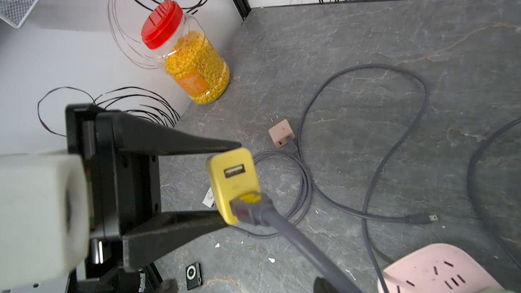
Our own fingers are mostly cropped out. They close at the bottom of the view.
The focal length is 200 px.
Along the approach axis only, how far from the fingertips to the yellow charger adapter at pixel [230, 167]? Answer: 0.044 meters
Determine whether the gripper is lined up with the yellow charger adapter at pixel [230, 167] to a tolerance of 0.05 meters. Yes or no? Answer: yes
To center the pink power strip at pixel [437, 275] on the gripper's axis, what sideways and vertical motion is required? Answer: 0.202 meters to the right and 0.100 meters down
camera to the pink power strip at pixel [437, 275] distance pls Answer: 0.216 meters
